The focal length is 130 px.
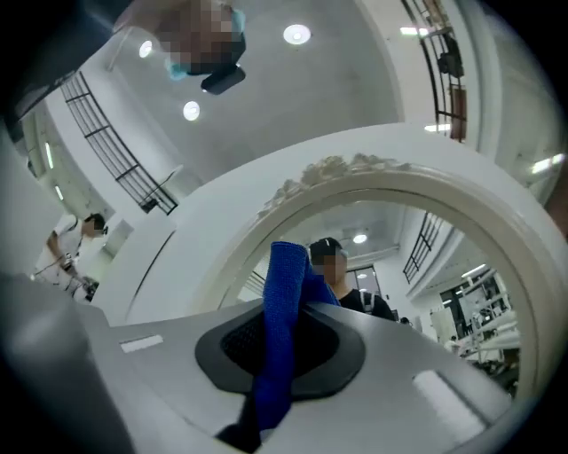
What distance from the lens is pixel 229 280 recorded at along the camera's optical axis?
0.769ft

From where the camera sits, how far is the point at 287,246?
95mm

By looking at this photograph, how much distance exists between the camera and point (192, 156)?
323.7 cm

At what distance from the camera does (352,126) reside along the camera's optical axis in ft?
8.52

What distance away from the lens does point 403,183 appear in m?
0.18

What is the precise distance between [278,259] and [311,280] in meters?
0.03

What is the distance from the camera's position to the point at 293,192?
27.8cm

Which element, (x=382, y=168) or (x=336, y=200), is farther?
(x=336, y=200)

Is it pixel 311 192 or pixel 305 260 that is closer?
pixel 305 260

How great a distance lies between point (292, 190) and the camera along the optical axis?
0.922ft

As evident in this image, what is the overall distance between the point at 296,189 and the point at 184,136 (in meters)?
4.48

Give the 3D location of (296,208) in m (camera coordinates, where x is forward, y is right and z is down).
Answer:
(0.279, 0.028, -0.044)

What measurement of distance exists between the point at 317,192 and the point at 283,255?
0.692ft

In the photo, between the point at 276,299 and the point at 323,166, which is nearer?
the point at 276,299

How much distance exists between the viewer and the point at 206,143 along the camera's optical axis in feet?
10.05

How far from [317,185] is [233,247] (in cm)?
21.0

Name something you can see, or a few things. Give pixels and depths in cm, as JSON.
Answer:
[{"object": "blue cloth", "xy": [282, 284], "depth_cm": 8.6}]

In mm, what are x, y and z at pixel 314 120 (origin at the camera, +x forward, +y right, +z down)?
(2648, 739, -2630)
